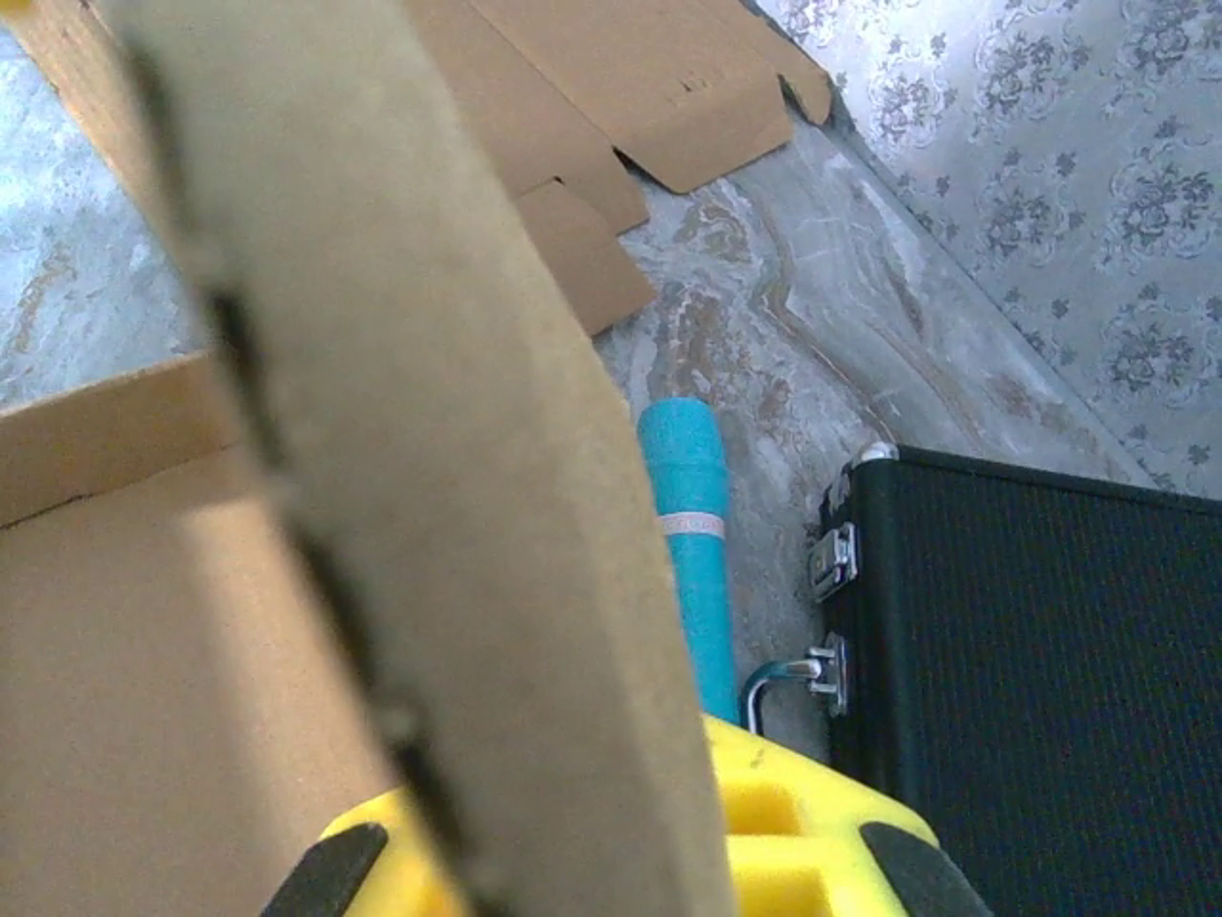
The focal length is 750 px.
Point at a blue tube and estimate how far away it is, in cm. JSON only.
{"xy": [680, 440], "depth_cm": 34.5}
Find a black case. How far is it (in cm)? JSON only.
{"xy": [1024, 616], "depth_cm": 30.2}
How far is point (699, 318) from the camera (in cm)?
43.7
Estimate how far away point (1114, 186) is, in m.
0.415
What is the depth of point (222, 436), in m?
0.343
